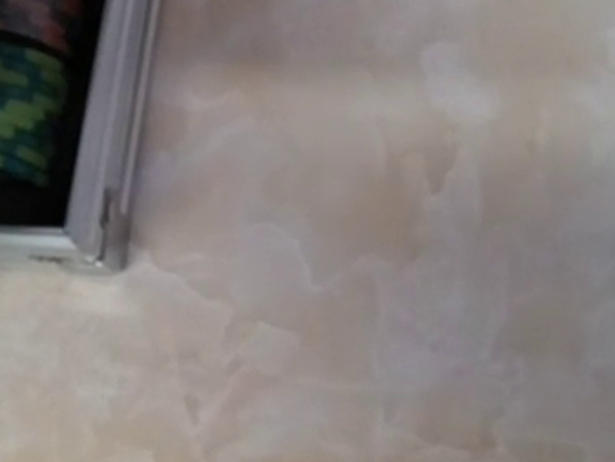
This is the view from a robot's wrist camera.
depth from camera for point (424, 210)
Use cm. Round it. Format: JSON Answer: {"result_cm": 23}
At what distance from the camera does point (92, 126) appear, in cm? Round it. Format: JSON Answer: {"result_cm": 22}
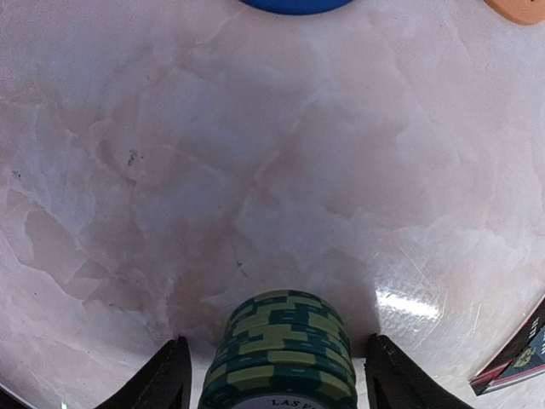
depth from camera for point (138, 338)
Use cm. Round it. Format: JSON Answer: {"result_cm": 9}
At what distance from the camera does point (78, 86) appear, in cm? Round it. Format: JSON Answer: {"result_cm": 7}
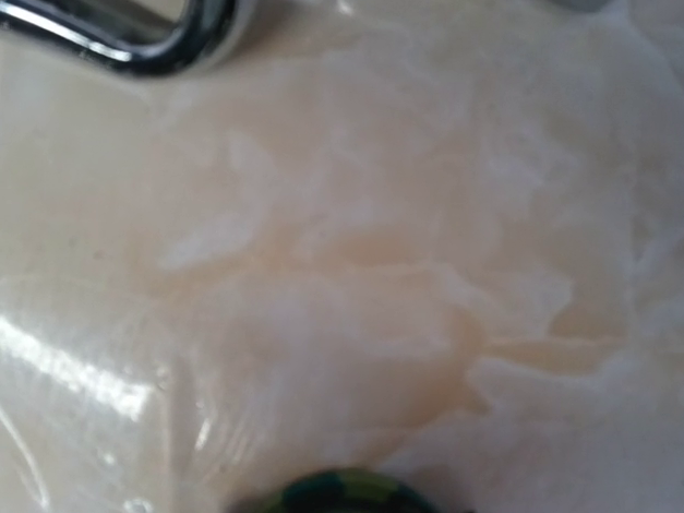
depth from camera for point (453, 474)
Use cm. Round it. Format: JSON Answer: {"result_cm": 9}
At what distance from the camera does point (313, 141) appear, in cm? Round it. Format: JSON Answer: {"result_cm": 9}
